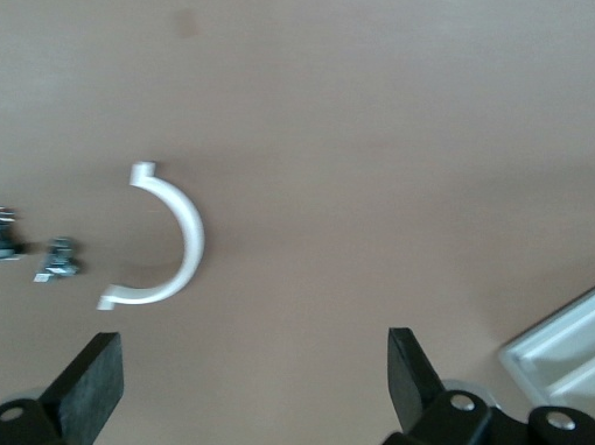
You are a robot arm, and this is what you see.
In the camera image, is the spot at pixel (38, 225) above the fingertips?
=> yes
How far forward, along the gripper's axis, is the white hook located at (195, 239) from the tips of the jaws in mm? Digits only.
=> 377
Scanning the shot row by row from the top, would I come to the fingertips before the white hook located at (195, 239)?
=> no
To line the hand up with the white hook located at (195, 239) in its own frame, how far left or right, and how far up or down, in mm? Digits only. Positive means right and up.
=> (-99, -54)
